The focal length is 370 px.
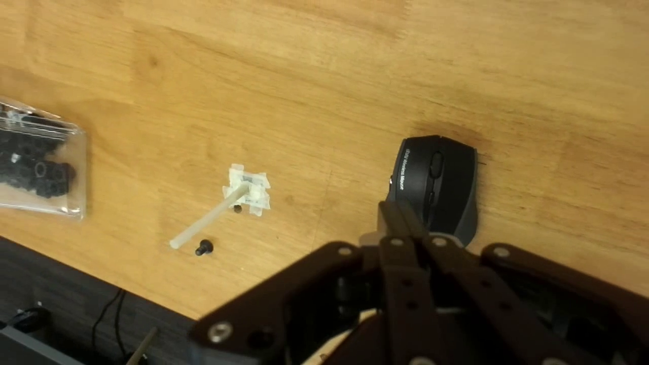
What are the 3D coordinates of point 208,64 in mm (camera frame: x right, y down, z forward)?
(-102, -105, 325)

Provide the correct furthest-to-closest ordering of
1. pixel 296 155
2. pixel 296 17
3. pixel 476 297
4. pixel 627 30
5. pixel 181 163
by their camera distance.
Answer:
pixel 181 163
pixel 296 155
pixel 296 17
pixel 627 30
pixel 476 297

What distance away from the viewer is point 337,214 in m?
0.332

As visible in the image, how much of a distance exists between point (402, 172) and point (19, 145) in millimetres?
415

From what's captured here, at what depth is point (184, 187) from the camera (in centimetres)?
37.3

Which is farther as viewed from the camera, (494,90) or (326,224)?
(326,224)

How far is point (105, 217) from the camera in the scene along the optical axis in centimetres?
41.7

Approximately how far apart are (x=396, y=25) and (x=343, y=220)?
0.539 ft

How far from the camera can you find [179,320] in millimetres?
1583

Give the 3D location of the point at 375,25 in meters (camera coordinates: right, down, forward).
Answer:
(0.037, -0.118, 0.275)

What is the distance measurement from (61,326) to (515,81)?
7.468 feet

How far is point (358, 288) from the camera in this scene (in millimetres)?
123

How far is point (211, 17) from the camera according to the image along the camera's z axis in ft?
1.023

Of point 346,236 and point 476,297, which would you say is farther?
point 346,236

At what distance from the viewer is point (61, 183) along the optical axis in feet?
1.334

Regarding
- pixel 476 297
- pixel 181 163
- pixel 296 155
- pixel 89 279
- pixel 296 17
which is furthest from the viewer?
pixel 89 279

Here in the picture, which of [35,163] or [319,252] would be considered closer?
[319,252]

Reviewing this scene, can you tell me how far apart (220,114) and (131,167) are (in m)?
0.125

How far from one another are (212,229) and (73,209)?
0.174m

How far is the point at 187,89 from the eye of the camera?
13.34 inches

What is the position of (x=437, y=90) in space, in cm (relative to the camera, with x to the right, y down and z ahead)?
(8.3, -6.9, 27.6)

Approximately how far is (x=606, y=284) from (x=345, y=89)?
0.227m

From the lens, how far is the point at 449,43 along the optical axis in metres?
0.264
